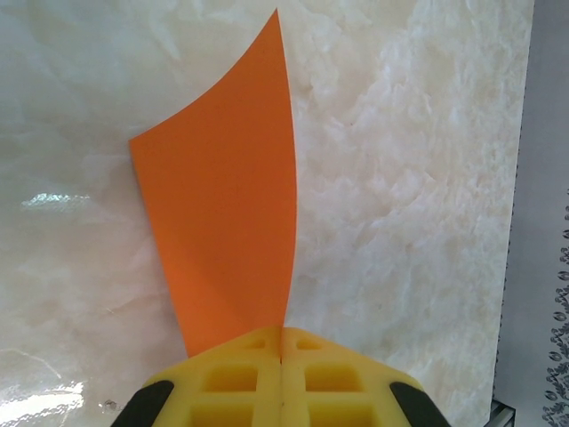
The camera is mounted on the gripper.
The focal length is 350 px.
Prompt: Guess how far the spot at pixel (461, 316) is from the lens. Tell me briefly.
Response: In this image, the depth of the spot at pixel (461, 316) is roughly 391 mm.

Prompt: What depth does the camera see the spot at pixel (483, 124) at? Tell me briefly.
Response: Measured from the camera, the spot at pixel (483, 124) is 375 mm away.

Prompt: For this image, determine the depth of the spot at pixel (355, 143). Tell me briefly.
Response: The z-distance from the camera to the spot at pixel (355, 143) is 244 mm.

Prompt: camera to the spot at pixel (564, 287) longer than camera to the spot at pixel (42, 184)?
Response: yep

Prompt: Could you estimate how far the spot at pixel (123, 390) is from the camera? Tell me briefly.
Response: The camera sees the spot at pixel (123, 390) at a depth of 159 mm.

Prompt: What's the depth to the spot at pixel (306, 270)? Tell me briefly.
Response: The spot at pixel (306, 270) lies at roughly 225 mm from the camera.

